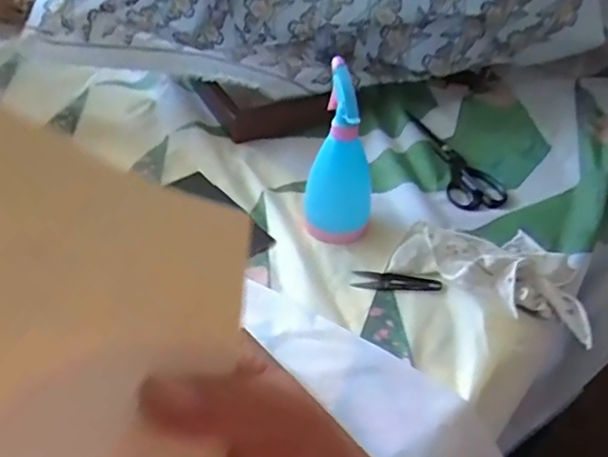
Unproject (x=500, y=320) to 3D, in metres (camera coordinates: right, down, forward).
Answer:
(0.211, 0.099, 0.637)

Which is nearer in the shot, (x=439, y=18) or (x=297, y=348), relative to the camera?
(x=297, y=348)

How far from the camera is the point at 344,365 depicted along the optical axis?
59.0 cm

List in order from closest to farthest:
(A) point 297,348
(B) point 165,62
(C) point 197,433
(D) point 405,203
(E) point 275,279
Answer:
(C) point 197,433 → (A) point 297,348 → (E) point 275,279 → (D) point 405,203 → (B) point 165,62

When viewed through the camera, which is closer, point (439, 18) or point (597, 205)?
point (597, 205)

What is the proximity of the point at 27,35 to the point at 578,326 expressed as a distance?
0.852m

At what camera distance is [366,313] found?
64.8 centimetres

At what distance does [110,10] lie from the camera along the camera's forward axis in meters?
0.893

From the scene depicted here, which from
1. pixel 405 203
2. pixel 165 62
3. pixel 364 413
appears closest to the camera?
pixel 364 413

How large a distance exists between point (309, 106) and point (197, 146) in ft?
0.596

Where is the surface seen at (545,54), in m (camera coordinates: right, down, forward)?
(0.418, -0.301, 1.032)

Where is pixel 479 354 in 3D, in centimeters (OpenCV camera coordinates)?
(17.8, 12.7, 60.0)

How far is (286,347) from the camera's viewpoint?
1.951 ft

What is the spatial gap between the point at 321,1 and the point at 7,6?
585 mm

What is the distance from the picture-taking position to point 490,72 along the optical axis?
106.2 cm

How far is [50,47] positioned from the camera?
920 millimetres

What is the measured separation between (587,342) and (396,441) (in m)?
0.267

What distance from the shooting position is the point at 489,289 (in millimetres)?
655

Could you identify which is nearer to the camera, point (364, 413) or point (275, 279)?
point (364, 413)

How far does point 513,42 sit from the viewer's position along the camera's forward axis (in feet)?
3.179

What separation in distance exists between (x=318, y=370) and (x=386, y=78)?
0.523 metres

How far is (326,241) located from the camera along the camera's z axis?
28.40 inches

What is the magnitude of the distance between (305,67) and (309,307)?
40.4 cm
